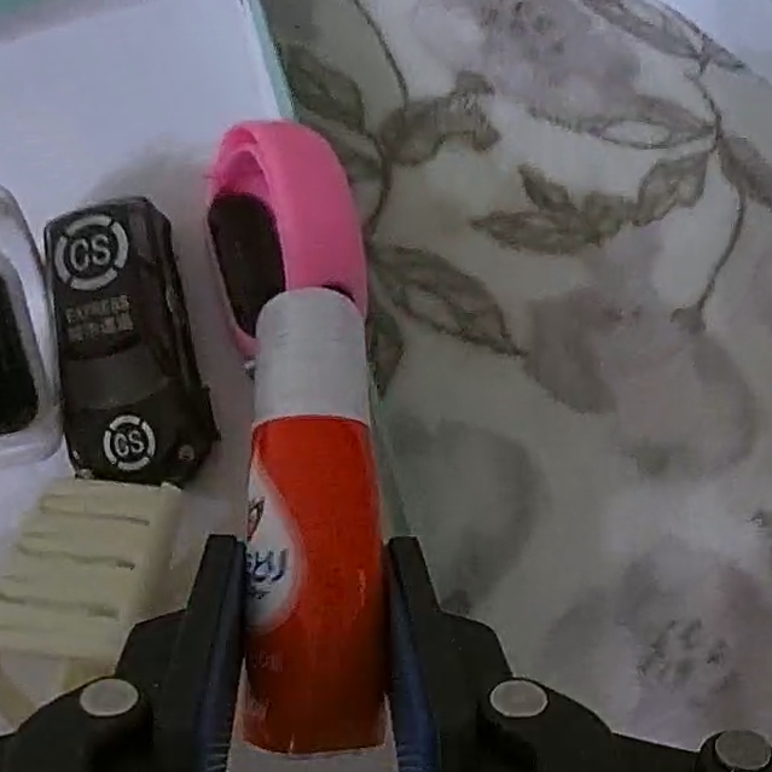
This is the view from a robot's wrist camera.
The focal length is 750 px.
In this photo, the way the toy car seen at (139,419) must go, left or right, to reach the red glue bottle seen at (313,588) is right.
toward the red glue bottle seen at (313,588), the camera-relative depth direction for the toy car seen at (139,419): closer
In image terms, the vertical direction the toy car seen at (139,419) must move to reach the red glue bottle seen at (313,588) is down.
